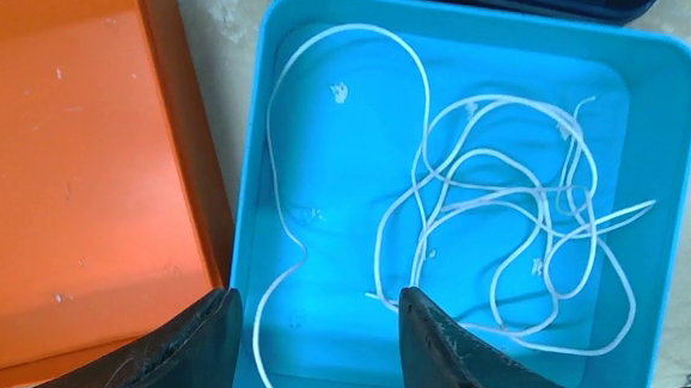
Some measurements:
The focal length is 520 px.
> Toward which side of the photo does the orange bin at [32, 216] have to be moved to sit in line with the gripper?
right
> To reach the orange bin at [32, 216], does the light blue tray at [490, 51] need to go left or right, judging by the image?
left
> Vertical direction only, in the image: which way is the light blue tray at [490, 51] from the orange bin at [32, 216], up or down?
up
